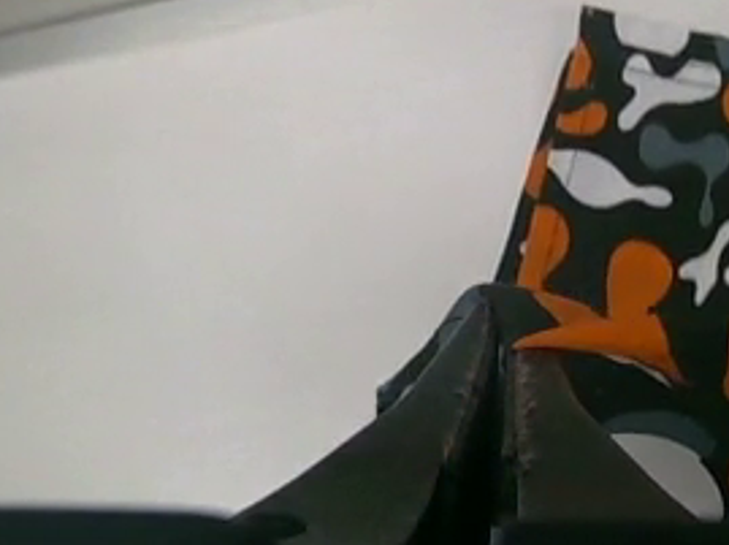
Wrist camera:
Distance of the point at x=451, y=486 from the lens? 8.8cm.
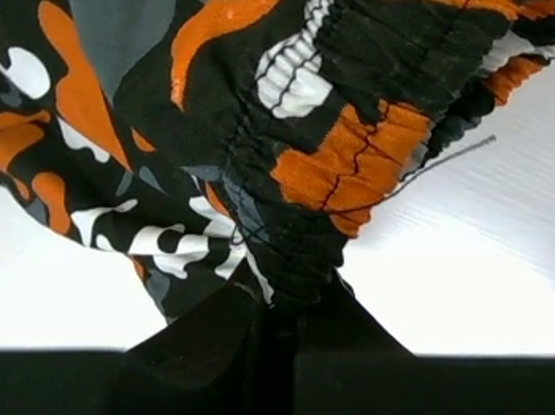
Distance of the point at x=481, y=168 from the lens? 28.4cm.
